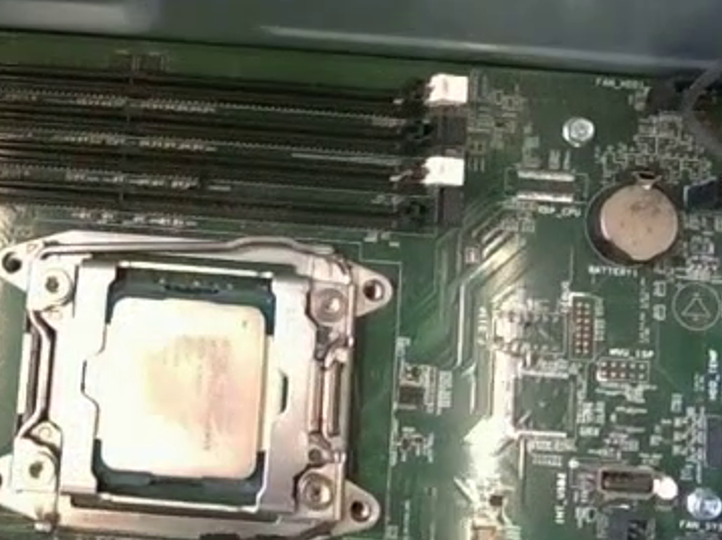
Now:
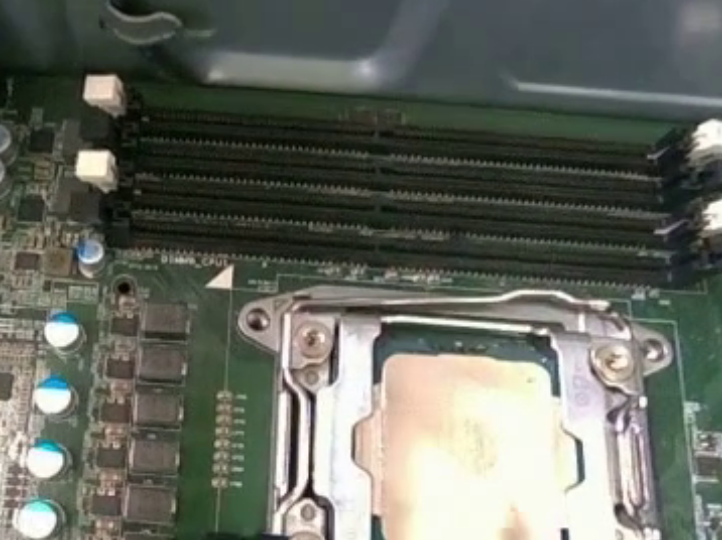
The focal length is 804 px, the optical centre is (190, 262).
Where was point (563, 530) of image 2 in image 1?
[261, 453]
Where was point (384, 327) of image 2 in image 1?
[120, 272]
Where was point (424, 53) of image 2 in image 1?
[169, 4]
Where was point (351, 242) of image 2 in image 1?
[103, 189]
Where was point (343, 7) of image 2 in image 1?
out of view
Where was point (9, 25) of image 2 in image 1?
out of view
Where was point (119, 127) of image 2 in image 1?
out of view
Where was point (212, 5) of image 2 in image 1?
out of view
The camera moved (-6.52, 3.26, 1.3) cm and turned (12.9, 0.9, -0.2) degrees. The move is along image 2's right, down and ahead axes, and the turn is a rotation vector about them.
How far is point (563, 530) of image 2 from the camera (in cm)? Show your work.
Match in image 1: (261, 453)
Lens distortion: small
With the camera's turn undone = (261, 453) rotated by (-12.9, -0.9, 0.2) degrees = (253, 659)
Disparity in x = 253 - 563 = -310 px
Pixels from centre = 253 - 190 = 63 px
Depth = (focal length × move right - pixels from centre × move ahead) / disparity = (804 × (-6.52) - 63 × 1.3) / (-310) = (-5242.08 - 81.9) / (-310) = -5323.98 / (-310) = 17.2 cm
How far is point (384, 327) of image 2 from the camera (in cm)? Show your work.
Match in image 1: (120, 272)
Lens distortion: small
With the camera's turn undone = (120, 272) rotated by (-12.9, -0.9, 0.2) degrees = (105, 457)
Disparity in x = 105 - 384 = -279 px
Pixels from centre = 105 - 190 = -85 px
Depth = (focal length × move right - pixels from centre × move ahead) / disparity = (804 × (-6.52) - (-85) × 1.3) / (-279) = (-5242.08 - (-110.5)) / (-279) = -5131.58 / (-279) = 18.4 cm
